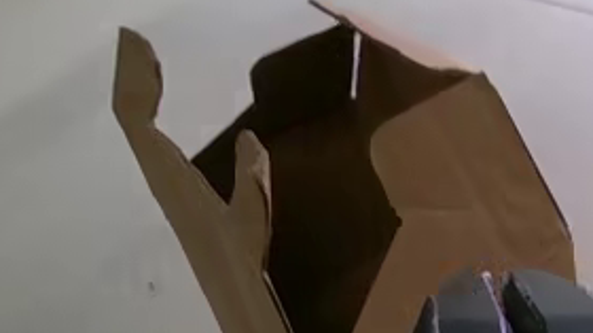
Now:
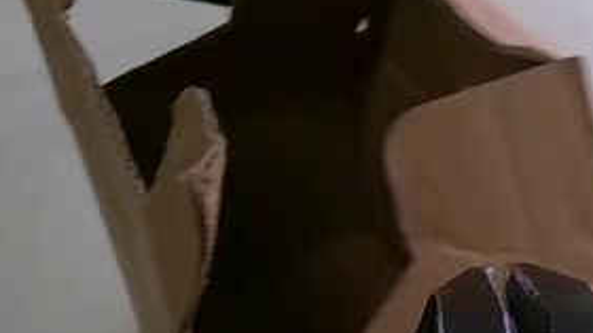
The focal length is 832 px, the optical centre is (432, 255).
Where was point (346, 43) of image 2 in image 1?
[330, 116]
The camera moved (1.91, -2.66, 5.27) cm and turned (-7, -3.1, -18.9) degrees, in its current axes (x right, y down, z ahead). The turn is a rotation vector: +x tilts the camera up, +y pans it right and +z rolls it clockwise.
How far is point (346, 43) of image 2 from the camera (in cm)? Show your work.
Same point in image 1: (330, 116)
Lens distortion: small
With the camera's turn undone = (330, 116) rotated by (7, 3.1, 18.9) degrees = (441, -8)
Parallax in x = 441 - 346 = 95 px
Pixels from centre = 441 - 432 = 9 px
Depth = (focal length × move right - pixels from centre × move ahead) / parallax = (832 × 1.91 - 9 × 5.27) / 95 = (1589.12 - 47.43) / 95 = 1541.69 / 95 = 16.2 cm
